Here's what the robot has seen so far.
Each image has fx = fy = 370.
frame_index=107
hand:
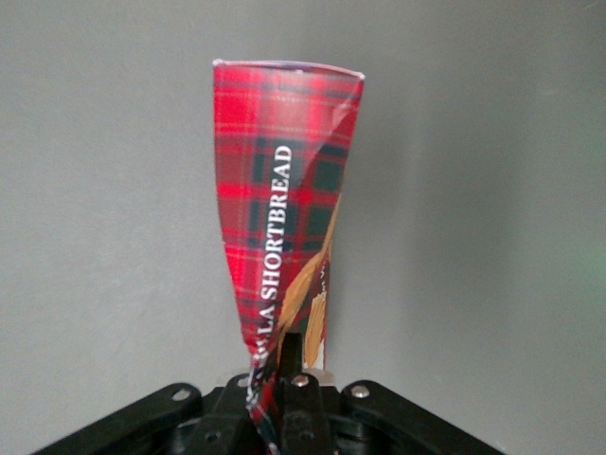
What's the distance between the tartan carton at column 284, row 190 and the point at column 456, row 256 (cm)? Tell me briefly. Straight line: 31.5 cm.
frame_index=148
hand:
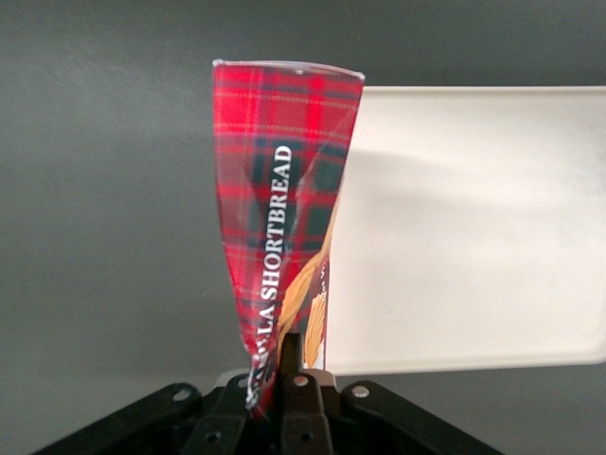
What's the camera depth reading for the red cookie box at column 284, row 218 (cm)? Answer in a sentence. That's 9.9 cm.
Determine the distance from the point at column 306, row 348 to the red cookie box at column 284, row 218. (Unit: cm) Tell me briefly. roughly 8.3 cm
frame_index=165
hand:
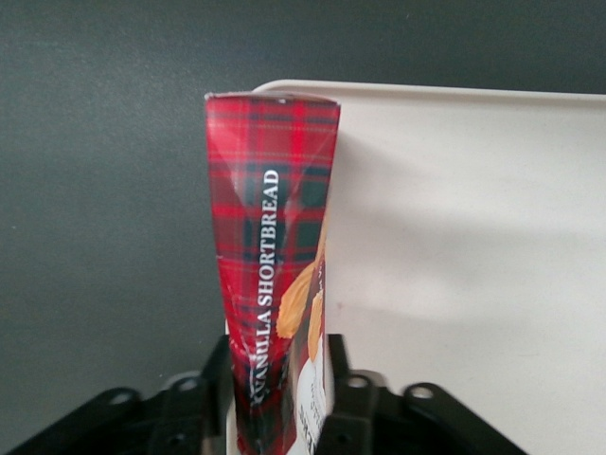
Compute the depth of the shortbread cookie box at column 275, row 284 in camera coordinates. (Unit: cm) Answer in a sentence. The depth is 11.0 cm.
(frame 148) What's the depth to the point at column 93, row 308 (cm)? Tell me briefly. Approximately 34.3 cm.
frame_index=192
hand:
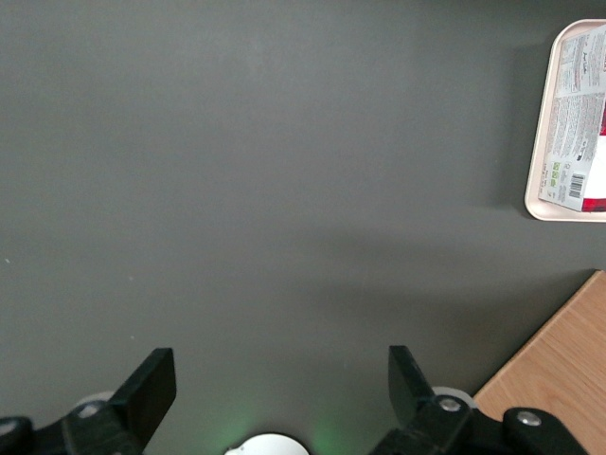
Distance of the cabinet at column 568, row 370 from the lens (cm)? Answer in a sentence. The cabinet at column 568, row 370 sits about 51.1 cm away.
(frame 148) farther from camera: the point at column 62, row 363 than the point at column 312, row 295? yes
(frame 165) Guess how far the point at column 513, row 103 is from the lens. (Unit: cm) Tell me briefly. Close to 21.1 cm.
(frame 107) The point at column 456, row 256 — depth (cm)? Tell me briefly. Somewhere near 36.7 cm.
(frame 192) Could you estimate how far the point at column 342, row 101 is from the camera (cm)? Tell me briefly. Depth: 52.0 cm.
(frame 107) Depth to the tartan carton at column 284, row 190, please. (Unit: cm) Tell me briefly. 9.7 cm or so.
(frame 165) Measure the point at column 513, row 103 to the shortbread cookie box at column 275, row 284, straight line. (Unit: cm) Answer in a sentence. It comes to 18.7 cm.
